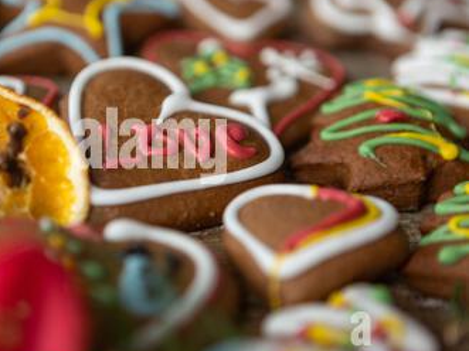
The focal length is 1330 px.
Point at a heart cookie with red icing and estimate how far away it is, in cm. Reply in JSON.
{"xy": [165, 146], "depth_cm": 36.8}
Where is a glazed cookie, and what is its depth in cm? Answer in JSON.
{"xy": [114, 282], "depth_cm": 31.8}
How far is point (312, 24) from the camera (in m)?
0.46
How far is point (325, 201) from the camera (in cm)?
34.8
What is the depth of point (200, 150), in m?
0.37
